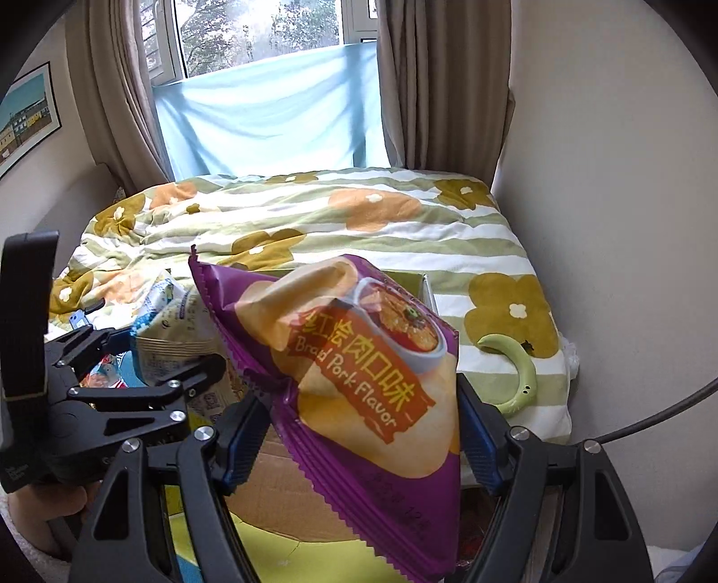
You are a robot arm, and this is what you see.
the spot at pixel (189,99) depth (from camera) ... 93.4cm.
the spot at pixel (168,205) vs the box at (278,484) farther ... The spot at pixel (168,205).
camera range to the spot at pixel (484,176) ... 116.4cm.
camera range to the spot at pixel (328,535) ... 21.8cm.
the spot at pixel (537,132) z-depth ... 70.5cm.
distance from camera to the spot at pixel (146,324) ... 12.7cm.
the spot at pixel (511,133) range from camera ... 90.6cm.
